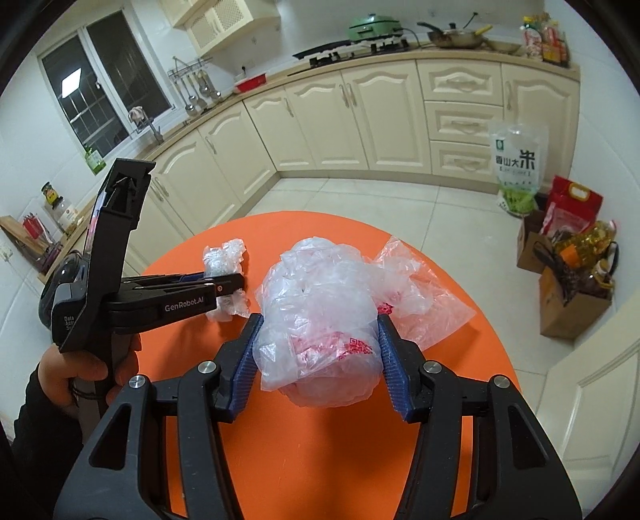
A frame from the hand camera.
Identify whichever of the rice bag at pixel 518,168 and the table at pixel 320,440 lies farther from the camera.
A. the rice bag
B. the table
A
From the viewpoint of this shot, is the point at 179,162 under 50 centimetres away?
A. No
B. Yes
A
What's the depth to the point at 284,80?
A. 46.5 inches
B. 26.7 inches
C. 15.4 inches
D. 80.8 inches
A
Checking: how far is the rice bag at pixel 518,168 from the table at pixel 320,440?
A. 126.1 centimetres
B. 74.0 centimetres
A
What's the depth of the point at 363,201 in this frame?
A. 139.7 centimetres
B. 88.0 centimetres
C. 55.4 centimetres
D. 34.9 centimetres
A
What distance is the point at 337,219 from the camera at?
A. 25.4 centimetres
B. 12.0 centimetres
A
